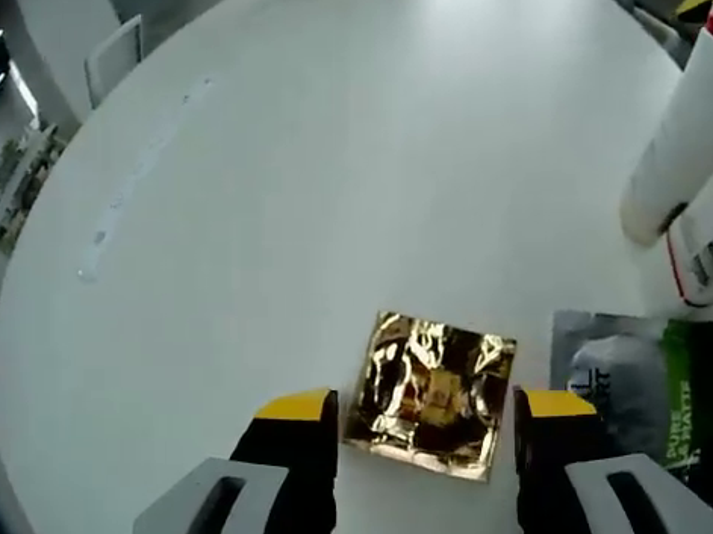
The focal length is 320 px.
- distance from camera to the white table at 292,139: 8.6 in
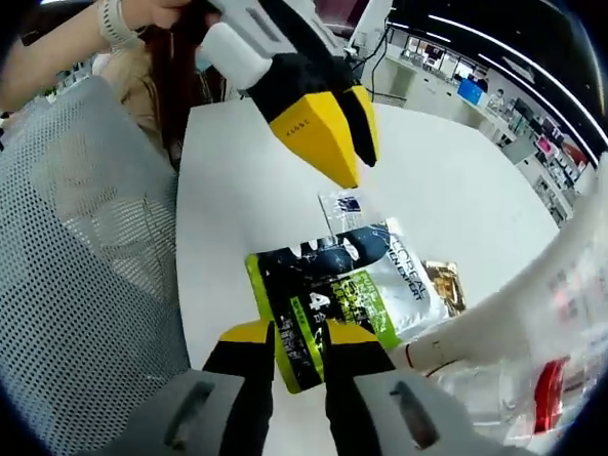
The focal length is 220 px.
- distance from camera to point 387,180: 10.7 in
